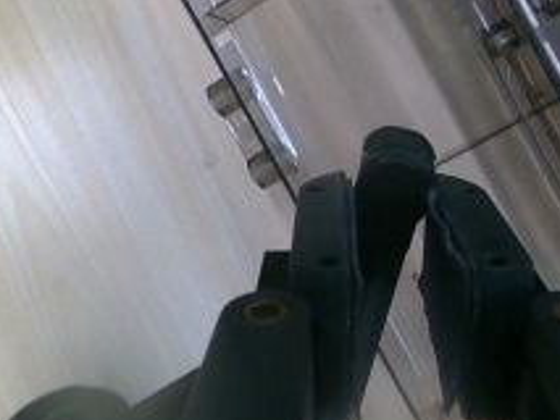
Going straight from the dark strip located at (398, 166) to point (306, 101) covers 13 cm.
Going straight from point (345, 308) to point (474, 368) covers 2 cm.
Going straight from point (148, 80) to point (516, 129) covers 14 cm.
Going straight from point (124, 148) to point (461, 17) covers 14 cm.
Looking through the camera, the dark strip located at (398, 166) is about 9 cm away.
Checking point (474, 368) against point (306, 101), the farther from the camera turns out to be point (306, 101).
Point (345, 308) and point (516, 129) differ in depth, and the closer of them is point (345, 308).
